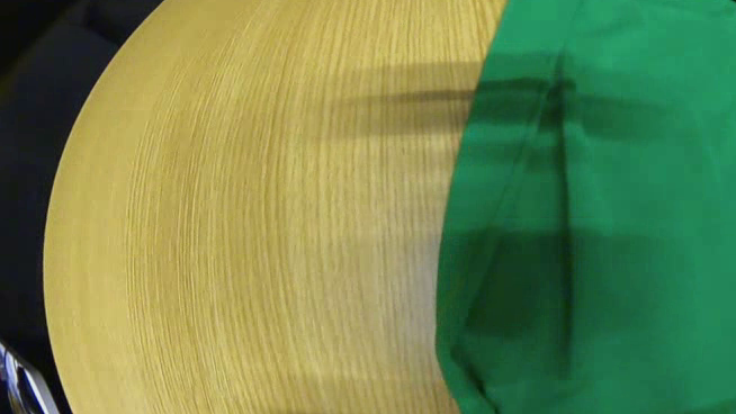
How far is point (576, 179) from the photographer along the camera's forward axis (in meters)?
0.139

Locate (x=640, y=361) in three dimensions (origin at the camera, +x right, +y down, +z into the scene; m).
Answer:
(0.120, 0.077, 0.113)

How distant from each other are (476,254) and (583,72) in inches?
4.65

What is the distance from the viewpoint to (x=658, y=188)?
126 mm

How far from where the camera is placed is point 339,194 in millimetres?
179

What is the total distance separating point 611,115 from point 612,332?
0.389ft

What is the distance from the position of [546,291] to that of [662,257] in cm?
6.0

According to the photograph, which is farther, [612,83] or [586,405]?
[612,83]

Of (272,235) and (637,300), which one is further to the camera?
(272,235)

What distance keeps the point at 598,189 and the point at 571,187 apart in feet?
0.041

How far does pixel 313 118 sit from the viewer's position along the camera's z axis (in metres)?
0.193

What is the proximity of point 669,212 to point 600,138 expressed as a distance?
5.1cm

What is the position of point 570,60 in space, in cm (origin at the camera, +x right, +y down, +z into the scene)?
(9.1, -9.2, 15.2)

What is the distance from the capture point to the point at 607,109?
140 mm

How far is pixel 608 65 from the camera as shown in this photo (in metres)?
0.145

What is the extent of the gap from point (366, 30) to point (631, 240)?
19.7 centimetres

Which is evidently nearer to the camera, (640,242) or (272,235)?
(640,242)

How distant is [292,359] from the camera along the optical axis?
0.572ft

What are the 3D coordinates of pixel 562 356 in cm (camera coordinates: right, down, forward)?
(8.2, 7.3, 12.7)

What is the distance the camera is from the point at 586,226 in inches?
5.28

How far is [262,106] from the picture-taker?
20.8 cm
